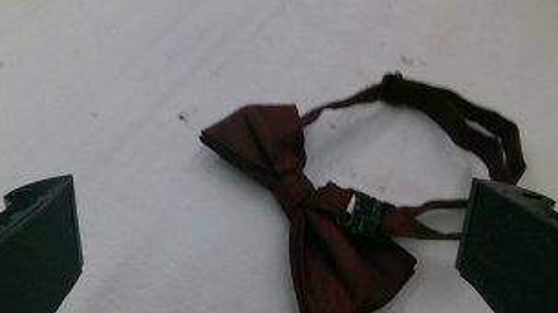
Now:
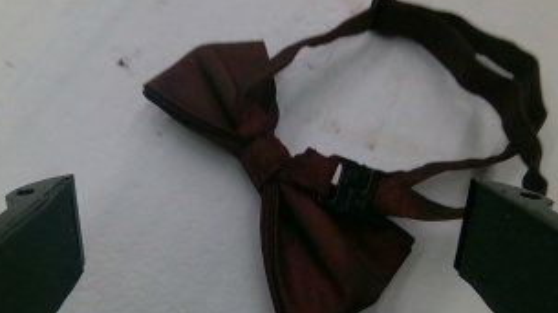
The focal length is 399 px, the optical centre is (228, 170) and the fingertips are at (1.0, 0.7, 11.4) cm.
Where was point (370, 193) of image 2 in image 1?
[379, 218]
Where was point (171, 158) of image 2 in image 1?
[218, 190]
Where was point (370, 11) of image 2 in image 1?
[381, 86]
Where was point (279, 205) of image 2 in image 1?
[304, 225]
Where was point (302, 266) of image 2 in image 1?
[322, 274]
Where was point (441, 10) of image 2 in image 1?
[439, 87]
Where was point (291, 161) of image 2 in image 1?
[315, 193]
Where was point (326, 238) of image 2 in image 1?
[342, 251]
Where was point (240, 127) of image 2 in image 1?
[275, 165]
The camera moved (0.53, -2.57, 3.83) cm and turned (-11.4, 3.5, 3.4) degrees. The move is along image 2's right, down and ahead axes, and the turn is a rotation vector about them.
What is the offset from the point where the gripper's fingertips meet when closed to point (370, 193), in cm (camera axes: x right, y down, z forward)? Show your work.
In image 1: (379, 218)
Lens distortion: small
Corrected for the turn = (379, 218) rotated by (11.4, -3.5, -3.4) degrees = (352, 130)
Shift in y = 130 − 193 = -63 px
Pixels from centre = 130 − 170 = -40 px
Depth = (focal length × move down − pixels from centre × move ahead) / shift = (399 × (-2.57) − (-40) × 3.83) / (-63) = (-1025.43 − (-153.2)) / (-63) = -872.23 / (-63) = 13.8 cm
Right of the camera = (x − centre x) × depth / focal length = (370 − 228) × 13.8 / 399 = 4.9 cm
Down from the camera = (y − centre y) × depth / focal length = (193 − 170) × 13.8 / 399 = 0.8 cm
Offset = (right, down, depth) − fingertips = (4.9, 0.8, 13.8) − (1.0, 0.7, 11.4) = (3.9, 0.1, 2.4) cm
Between the fingers? no
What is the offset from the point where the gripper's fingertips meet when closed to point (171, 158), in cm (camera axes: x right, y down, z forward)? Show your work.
In image 1: (218, 190)
Lens distortion: small
Corrected for the turn = (218, 190) rotated by (11.4, -3.5, -3.4) degrees = (192, 111)
Shift in y = 111 − 158 = -47 px
Pixels from centre = 111 − 170 = -59 px
Depth = (focal length × move down − pixels from centre × move ahead) / shift = (399 × (-2.57) − (-59) × 3.83) / (-47) = (-1025.43 − (-225.97)) / (-47) = -799.46 / (-47) = 17.0 cm
Right of the camera = (x − centre x) × depth / focal length = (171 − 228) × 17.0 / 399 = -2.4 cm
Down from the camera = (y − centre y) × depth / focal length = (158 − 170) × 17.0 / 399 = -0.5 cm
Offset = (right, down, depth) − fingertips = (-2.4, -0.5, 17.0) − (1.0, 0.7, 11.4) = (-3.4, -1.2, 5.6) cm
Between the fingers? no
